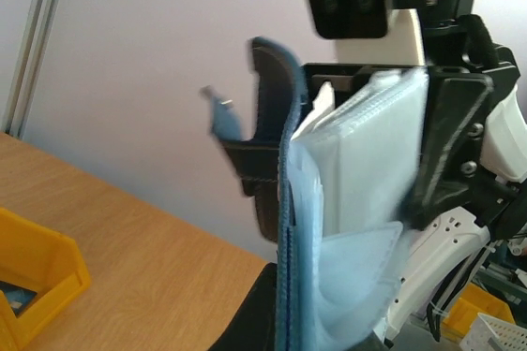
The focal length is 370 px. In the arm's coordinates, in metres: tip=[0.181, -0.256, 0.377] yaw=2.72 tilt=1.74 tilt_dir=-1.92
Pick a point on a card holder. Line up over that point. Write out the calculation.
Card holder: pixel (356, 176)
Going straight down, the gripper lands: below the picture
Offset right in the picture: about 0.006 m
Offset up in the picture: about 0.020 m
Picture right, in the arm's axes = (cos(yaw), sin(yaw)) = (cos(2.72), sin(2.72)) = (-0.912, 0.409)
Picture up, in the arm's axes = (-sin(yaw), cos(yaw)) = (-0.409, -0.912)
Move = offset right * picture right + offset up * picture up = 0.006 * (-0.912, 0.409) + 0.020 * (-0.409, -0.912) = (-0.014, -0.016) m
New position = tip + move = (0.181, -0.256) + (-0.014, -0.016) = (0.167, -0.272) m
Distance to move = sqrt((-0.014)^2 + (-0.016)^2) = 0.021 m
Lined up before moving (within 0.02 m)? 0.021 >= 0.02, so no
